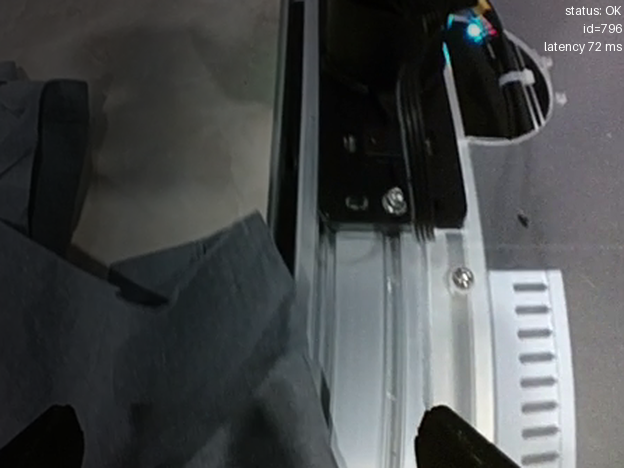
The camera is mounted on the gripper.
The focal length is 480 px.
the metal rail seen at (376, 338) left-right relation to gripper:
Right
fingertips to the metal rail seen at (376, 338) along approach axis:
8.1 centimeters
